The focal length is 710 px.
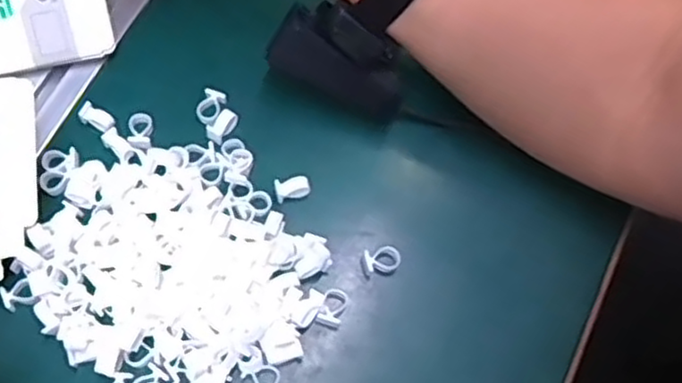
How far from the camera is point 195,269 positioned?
1.111 feet

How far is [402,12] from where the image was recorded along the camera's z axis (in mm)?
352

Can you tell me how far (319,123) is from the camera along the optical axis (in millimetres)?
392

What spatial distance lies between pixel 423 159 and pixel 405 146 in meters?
0.012

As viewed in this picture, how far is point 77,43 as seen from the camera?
38.5cm

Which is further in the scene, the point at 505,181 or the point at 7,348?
the point at 505,181

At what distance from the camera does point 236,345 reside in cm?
32.8

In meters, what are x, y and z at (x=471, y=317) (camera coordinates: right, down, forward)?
(0.066, 0.064, 0.364)

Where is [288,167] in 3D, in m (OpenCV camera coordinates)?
(-0.028, -0.013, 0.377)

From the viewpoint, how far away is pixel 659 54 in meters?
0.332

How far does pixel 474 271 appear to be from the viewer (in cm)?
37.5

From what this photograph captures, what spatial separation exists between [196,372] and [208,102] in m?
0.149

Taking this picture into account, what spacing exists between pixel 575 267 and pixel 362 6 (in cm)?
17.1

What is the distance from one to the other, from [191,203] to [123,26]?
115 mm

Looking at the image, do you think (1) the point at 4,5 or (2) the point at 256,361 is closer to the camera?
(2) the point at 256,361

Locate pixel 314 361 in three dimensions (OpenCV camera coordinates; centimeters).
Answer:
(-1.3, 8.4, 34.6)

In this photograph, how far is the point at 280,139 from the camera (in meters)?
0.385

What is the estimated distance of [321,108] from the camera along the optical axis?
1.281ft

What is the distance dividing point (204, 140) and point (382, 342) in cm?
14.2

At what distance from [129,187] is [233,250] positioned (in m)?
0.066

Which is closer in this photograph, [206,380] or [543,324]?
[206,380]
